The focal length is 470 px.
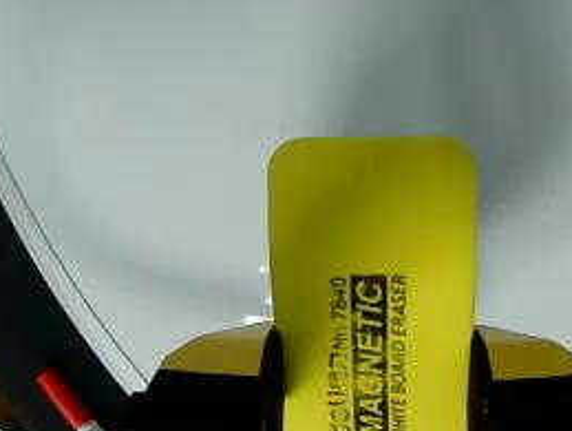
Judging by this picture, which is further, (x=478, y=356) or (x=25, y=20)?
(x=25, y=20)

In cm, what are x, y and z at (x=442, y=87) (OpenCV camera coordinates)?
(6.0, -4.9, 16.7)

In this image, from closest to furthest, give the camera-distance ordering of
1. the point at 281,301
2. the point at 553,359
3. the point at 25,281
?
the point at 553,359, the point at 281,301, the point at 25,281

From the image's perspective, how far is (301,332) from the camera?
0.100 metres

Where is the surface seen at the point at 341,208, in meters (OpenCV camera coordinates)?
(0.011, -0.001, 0.097)

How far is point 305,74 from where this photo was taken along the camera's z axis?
0.584 feet

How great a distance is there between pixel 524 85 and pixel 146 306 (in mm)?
193

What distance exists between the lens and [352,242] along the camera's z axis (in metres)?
0.096

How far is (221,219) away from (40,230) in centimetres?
10.6

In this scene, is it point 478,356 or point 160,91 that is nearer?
point 478,356

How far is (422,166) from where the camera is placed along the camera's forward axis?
0.306 feet

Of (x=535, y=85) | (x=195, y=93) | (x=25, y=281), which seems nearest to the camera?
(x=535, y=85)

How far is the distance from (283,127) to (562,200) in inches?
4.62

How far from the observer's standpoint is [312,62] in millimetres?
177

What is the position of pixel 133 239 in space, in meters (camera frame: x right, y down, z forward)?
(-0.071, 0.013, 0.209)

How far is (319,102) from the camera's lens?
17.9 cm

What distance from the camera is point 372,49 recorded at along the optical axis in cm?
17.1

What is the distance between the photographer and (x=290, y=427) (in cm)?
10.1

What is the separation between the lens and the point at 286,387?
0.101m

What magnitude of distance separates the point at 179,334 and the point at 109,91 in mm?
115

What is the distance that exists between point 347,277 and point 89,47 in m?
0.173

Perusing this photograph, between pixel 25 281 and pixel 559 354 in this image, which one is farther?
pixel 25 281

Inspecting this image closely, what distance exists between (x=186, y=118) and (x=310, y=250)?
4.55 inches
